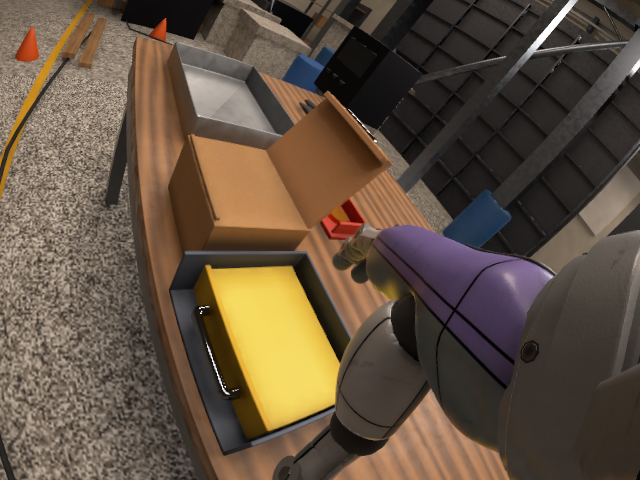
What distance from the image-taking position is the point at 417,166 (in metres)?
2.934

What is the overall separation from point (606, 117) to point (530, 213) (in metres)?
1.797

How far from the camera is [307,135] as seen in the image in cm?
60.0

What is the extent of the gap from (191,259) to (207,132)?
0.435 meters

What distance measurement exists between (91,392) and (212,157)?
1016 millimetres

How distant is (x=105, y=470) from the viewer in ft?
2.401

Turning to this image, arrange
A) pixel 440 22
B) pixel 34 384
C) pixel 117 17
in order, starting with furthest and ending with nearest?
1. pixel 440 22
2. pixel 117 17
3. pixel 34 384

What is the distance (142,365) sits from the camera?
108.4 cm

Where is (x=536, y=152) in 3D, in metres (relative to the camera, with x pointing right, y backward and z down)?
(2.528, -3.116, -1.022)

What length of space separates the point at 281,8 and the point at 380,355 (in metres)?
5.487

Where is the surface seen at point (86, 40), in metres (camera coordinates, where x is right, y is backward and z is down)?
(-2.451, -2.328, -2.094)

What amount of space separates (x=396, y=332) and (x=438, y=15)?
21.131 ft

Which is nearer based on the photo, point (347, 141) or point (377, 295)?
point (347, 141)

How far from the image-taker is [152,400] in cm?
101.6

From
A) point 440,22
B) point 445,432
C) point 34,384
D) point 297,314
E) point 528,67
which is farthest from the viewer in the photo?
point 440,22

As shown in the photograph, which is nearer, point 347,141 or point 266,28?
point 347,141

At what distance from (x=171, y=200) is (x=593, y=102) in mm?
4182

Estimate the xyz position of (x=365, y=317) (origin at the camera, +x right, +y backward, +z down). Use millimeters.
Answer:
(99, -687, 168)

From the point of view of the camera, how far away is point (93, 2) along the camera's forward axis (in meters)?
3.075

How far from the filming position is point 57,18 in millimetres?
2288

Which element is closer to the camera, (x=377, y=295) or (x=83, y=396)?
(x=377, y=295)

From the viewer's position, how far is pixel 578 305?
3.8 centimetres

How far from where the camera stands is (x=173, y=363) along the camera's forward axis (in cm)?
39.8
